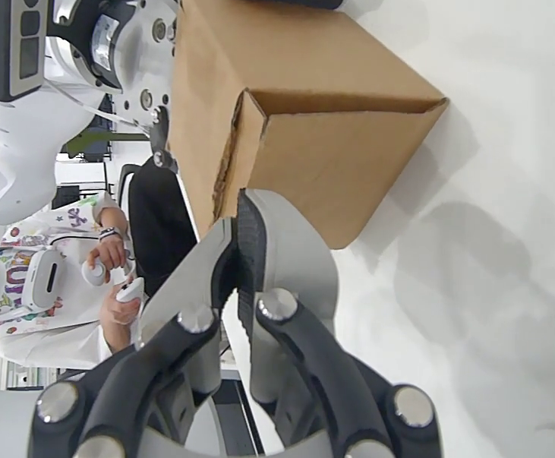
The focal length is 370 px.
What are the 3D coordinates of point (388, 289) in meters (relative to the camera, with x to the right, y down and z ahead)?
(0.053, 0.029, 0.180)

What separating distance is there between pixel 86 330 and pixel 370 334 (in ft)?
2.80

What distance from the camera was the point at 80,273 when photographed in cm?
87.6

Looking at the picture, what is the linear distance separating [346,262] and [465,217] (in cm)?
8.0

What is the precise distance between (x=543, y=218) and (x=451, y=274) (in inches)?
1.63

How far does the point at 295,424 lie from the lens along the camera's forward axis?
82 mm

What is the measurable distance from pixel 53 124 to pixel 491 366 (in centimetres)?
40.2

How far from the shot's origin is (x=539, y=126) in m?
0.11

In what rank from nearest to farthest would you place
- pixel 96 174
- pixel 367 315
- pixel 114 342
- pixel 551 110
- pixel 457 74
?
pixel 551 110 → pixel 457 74 → pixel 367 315 → pixel 114 342 → pixel 96 174

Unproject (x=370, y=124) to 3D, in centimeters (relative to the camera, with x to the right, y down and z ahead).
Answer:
(3.2, -3.7, 12.7)

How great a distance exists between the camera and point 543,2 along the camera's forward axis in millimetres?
103

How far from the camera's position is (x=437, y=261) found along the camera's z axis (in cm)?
15.2

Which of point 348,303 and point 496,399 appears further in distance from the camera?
point 348,303

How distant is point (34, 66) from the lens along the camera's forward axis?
14.9 cm

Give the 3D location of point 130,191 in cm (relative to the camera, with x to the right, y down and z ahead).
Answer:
(-31.4, -8.1, 74.4)

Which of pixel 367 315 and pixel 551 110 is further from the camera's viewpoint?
pixel 367 315

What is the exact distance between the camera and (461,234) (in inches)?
5.52

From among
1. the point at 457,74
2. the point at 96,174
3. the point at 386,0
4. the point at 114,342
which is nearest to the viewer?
the point at 457,74

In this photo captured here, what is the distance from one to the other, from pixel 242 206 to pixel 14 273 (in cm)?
96.5

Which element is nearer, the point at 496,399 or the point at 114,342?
the point at 496,399

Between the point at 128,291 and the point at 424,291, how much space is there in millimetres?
791

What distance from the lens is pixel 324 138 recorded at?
0.12 meters

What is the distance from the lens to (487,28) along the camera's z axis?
0.12 m
